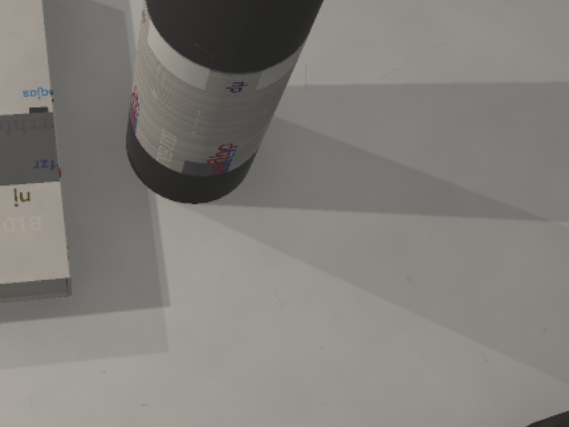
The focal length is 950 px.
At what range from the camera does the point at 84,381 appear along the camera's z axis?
496 millimetres

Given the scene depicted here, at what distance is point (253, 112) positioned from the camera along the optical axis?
453 millimetres

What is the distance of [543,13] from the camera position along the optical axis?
2.127 feet

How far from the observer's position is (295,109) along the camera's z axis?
58.3cm

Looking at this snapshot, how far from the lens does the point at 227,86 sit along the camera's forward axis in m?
0.42

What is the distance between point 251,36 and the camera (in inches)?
15.14

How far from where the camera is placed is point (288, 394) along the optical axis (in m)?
0.52
